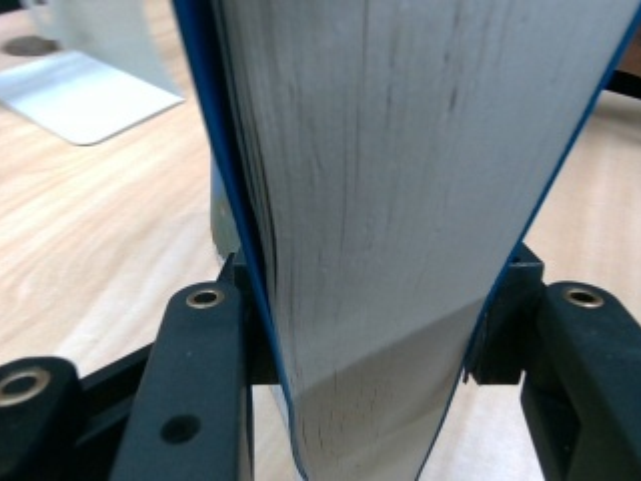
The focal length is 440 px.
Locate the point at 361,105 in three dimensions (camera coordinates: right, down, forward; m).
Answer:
(0.005, -0.016, 0.050)

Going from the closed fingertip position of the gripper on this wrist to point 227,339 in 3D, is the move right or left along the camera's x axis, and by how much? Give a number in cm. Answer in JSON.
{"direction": "left", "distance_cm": 2.9}

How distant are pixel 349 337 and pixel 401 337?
0.010m

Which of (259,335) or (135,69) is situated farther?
(135,69)

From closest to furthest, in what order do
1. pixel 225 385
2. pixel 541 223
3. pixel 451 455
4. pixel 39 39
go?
pixel 225 385, pixel 451 455, pixel 541 223, pixel 39 39

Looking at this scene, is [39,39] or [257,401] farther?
[39,39]

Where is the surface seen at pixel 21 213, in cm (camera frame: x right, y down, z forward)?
(-16.0, -1.4, 23.9)

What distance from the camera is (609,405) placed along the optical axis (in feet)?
0.171

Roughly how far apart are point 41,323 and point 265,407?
105 mm

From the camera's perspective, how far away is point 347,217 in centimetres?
6.0

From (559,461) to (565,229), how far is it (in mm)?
219

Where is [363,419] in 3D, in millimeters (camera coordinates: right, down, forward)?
(9, 38, 93)

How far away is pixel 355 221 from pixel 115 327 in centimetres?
16.5

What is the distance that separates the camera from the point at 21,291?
202mm

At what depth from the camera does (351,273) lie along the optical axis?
6.7 centimetres

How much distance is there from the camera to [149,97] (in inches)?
13.04

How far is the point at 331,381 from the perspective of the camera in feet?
0.279

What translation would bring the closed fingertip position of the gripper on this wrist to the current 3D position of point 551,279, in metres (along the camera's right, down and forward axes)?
(0.106, 0.018, 0.111)

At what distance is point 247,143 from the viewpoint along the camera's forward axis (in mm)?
51

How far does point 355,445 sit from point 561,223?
21.8 cm

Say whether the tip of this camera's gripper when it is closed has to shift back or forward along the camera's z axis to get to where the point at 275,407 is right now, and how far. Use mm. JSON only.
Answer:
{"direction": "forward", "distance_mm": 57}

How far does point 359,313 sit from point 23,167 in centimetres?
27.3

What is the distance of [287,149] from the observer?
0.171ft

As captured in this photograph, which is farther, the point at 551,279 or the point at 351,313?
the point at 551,279

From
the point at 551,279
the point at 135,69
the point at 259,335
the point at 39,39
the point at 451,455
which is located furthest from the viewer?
the point at 39,39

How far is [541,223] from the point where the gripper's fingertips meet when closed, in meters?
0.186

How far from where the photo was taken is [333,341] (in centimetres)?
7.8
